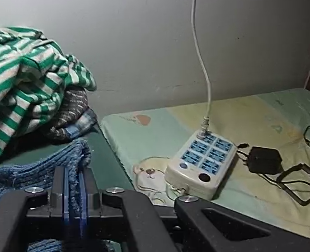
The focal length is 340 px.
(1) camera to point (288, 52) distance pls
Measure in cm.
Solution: around 101.7cm
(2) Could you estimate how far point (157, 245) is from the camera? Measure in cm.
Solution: around 7.0cm
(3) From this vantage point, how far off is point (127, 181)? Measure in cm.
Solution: around 41.1cm
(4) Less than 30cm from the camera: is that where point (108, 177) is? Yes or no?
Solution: no
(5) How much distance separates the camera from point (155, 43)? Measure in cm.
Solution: around 73.1cm
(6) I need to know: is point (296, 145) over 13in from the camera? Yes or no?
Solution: yes
